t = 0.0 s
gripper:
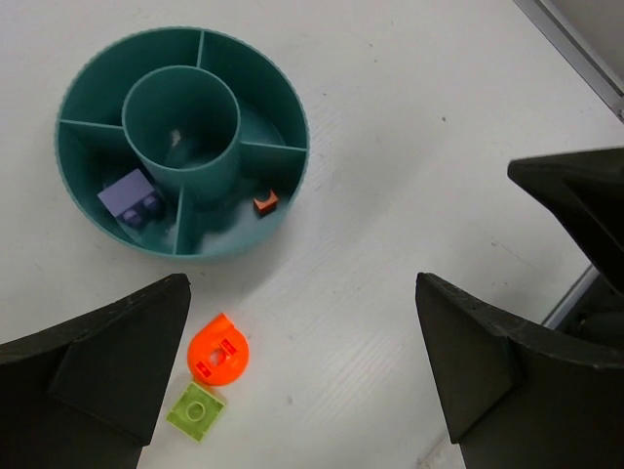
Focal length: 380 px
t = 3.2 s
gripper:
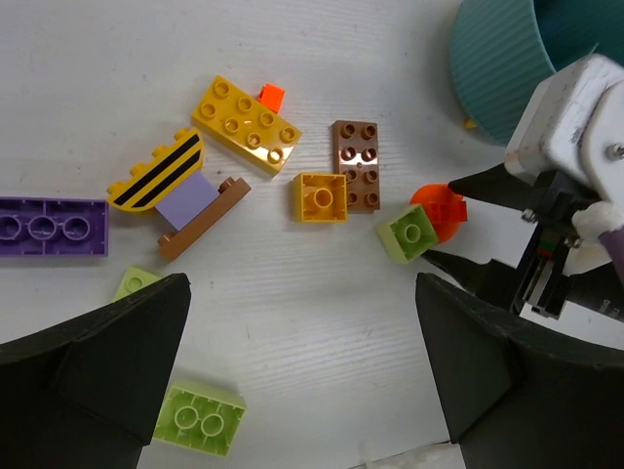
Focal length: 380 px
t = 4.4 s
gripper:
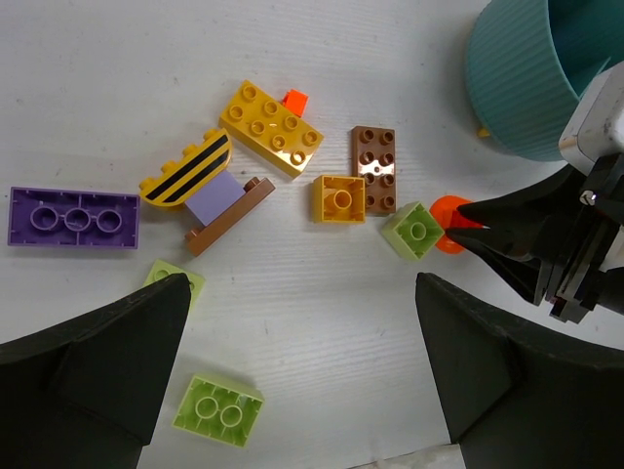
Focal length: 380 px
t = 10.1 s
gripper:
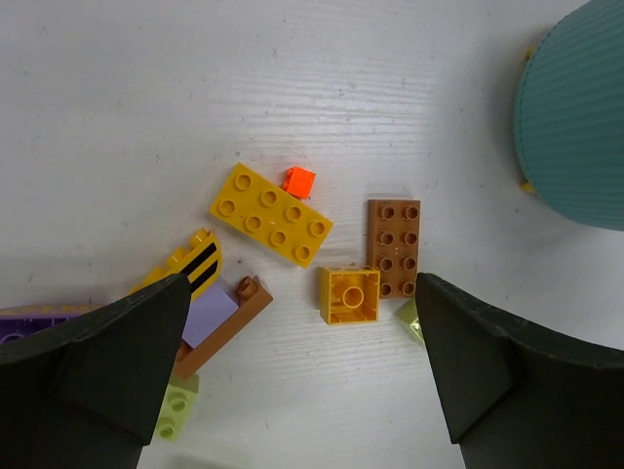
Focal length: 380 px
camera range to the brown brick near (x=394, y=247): 24.1cm
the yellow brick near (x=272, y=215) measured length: 6.4cm
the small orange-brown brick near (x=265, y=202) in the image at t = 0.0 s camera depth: 28.3cm
